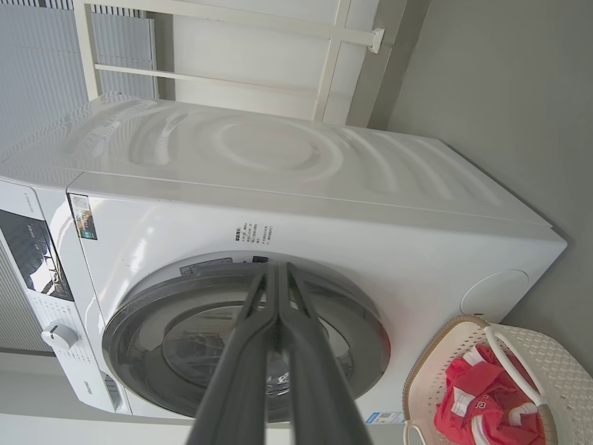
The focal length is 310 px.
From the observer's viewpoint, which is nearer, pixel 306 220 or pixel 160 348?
pixel 306 220

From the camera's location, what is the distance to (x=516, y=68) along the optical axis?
2.044 ft

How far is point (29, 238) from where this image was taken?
371 mm

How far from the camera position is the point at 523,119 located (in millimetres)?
595

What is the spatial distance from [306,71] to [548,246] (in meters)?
1.02

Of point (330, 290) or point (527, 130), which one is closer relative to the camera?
point (330, 290)

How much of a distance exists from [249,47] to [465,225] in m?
1.04

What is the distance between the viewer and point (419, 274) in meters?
0.46

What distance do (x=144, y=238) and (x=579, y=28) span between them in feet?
2.38

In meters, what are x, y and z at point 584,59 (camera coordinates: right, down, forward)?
(0.434, -0.246, 0.491)

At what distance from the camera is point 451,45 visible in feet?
2.77

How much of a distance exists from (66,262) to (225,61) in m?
1.02

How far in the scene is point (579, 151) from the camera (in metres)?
0.48

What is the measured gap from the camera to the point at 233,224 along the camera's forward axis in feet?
1.26

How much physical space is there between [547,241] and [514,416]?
250 mm

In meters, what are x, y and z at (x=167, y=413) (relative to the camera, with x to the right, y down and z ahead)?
(-0.274, 0.407, 0.588)

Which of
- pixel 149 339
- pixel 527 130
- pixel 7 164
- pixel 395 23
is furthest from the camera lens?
pixel 395 23

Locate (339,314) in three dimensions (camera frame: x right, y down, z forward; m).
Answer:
(0.060, 0.132, 0.433)

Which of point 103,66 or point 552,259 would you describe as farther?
point 103,66

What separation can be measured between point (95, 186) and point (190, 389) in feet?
1.43

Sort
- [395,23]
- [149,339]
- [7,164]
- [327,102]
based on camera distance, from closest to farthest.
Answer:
[7,164]
[149,339]
[395,23]
[327,102]

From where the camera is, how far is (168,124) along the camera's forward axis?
1.870ft

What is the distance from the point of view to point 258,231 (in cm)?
39.4
